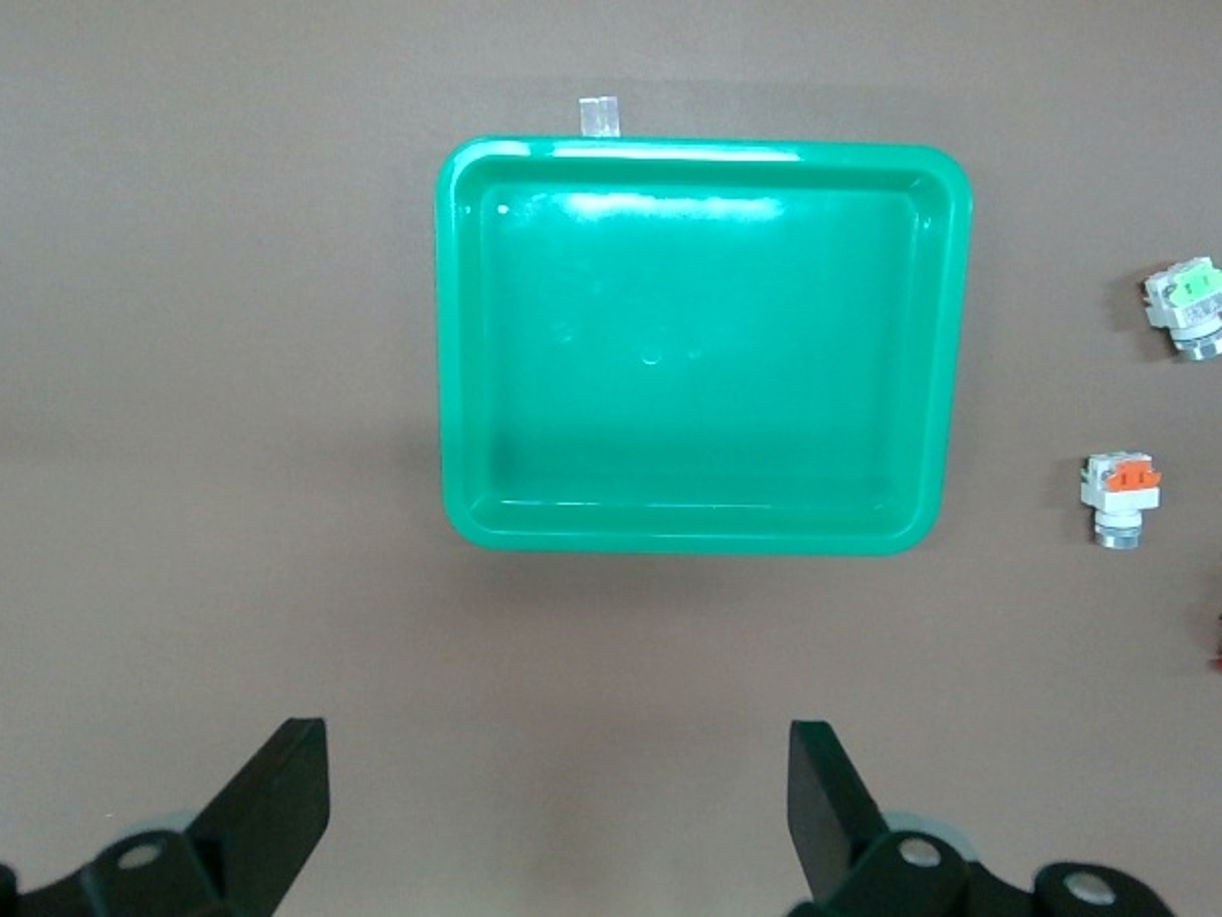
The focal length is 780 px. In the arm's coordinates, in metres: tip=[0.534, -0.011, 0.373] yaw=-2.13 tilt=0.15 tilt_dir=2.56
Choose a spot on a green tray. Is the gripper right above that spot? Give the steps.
Green tray: at (698, 334)
Spot straight below the gripper: (595, 405)
Error right in the picture ≈ 0.070 m
Error up in the picture ≈ 0.047 m
Picture right, in the arm's axes = (cos(yaw), sin(yaw)) = (cos(-2.13), sin(-2.13)) = (-0.531, -0.848)
Picture up, in the arm's axes = (-sin(yaw), cos(yaw)) = (0.848, -0.531)
Move = error right · picture right + error up · picture up = 0.070 · (-0.531, -0.848) + 0.047 · (0.848, -0.531) = (0.003, -0.084) m
New position = tip + move = (0.534, -0.011) + (0.003, -0.084) = (0.537, -0.095) m
Distance to move = √(0.003² + (-0.084)²) = 0.084 m
Lined up (within 0.02 m)? 0.084 ≥ 0.02, so no
